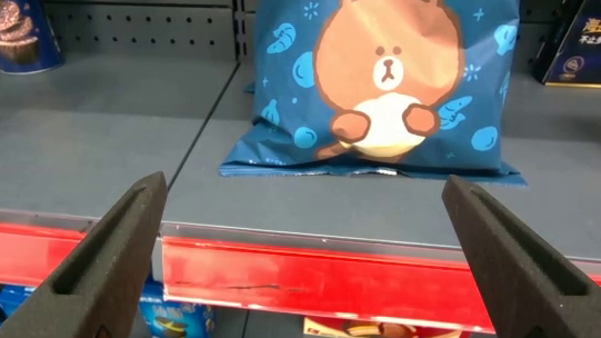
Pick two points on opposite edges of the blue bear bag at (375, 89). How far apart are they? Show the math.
Physical span ≈ 15.4 cm
Edge pixels: (254, 89), (507, 89)
Apparent span = 507 - 254 = 253 px
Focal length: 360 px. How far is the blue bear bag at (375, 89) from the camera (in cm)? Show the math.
Distance = focal length * physical span / apparent span = 360 * 15.4 / 253 = 21.9 cm
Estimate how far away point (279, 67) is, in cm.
22.5
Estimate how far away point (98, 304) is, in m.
0.07
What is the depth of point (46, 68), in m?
0.42
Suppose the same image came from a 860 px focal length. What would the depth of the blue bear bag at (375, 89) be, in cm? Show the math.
Distance = focal length * physical span / apparent span = 860 * 15.4 / 253 = 52.3 cm
